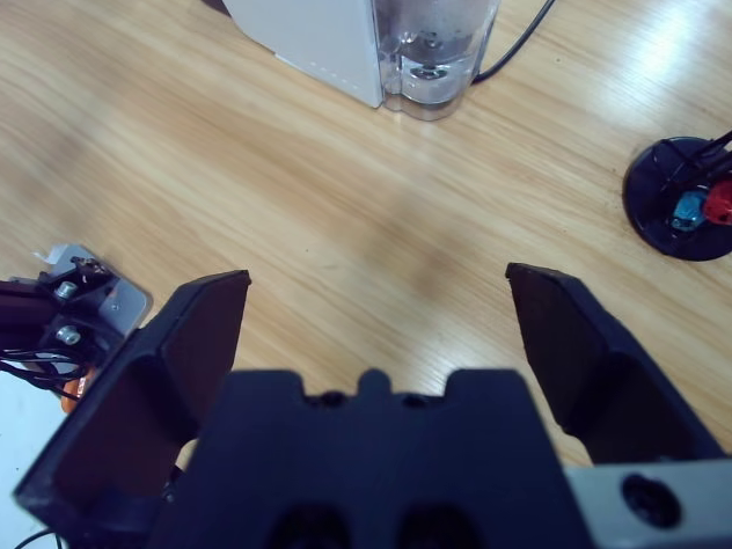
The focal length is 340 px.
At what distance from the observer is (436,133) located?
0.333m

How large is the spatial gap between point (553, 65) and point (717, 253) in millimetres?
222

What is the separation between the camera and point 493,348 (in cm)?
29.4

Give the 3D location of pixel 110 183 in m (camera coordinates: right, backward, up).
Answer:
(-0.265, -0.365, 0.094)

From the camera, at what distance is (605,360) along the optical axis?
0.071 meters

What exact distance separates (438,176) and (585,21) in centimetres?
21.2

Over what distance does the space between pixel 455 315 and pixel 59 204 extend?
0.424 m

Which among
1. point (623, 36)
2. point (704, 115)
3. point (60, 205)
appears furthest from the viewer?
point (60, 205)

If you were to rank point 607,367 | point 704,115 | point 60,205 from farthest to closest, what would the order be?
point 60,205 → point 704,115 → point 607,367

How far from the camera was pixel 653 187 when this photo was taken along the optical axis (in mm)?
289

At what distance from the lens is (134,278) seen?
344mm

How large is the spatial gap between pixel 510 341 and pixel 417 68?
235 mm

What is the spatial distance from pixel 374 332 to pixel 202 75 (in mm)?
325

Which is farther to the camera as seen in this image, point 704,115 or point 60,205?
point 60,205

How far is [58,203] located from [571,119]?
523 mm

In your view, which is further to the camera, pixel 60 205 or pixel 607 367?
pixel 60 205

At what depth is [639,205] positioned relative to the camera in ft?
0.950

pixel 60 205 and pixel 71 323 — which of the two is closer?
pixel 71 323

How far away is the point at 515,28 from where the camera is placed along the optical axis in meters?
0.340

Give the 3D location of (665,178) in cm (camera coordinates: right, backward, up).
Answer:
(25.5, -28.7, 8.2)

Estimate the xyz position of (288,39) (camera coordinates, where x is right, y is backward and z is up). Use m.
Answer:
(-0.070, -0.324, 0.215)

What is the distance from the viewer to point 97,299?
0.334 meters

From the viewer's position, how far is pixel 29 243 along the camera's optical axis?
14.37 inches
